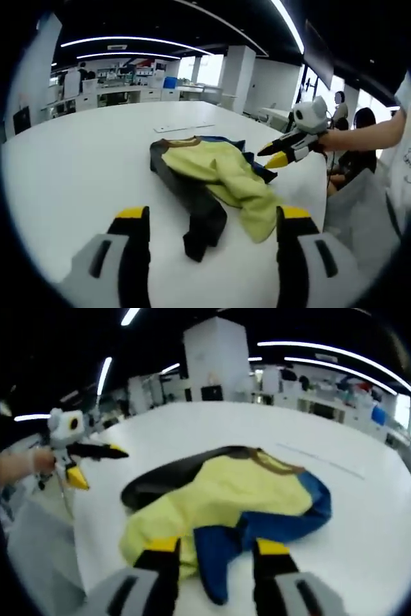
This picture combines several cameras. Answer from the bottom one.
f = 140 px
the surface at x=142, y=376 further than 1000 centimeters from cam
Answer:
no
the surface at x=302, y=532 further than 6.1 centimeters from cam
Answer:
yes
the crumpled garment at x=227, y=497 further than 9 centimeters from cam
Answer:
yes
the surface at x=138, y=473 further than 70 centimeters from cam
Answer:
no
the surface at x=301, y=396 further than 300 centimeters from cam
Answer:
no
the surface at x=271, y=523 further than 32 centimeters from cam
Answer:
no
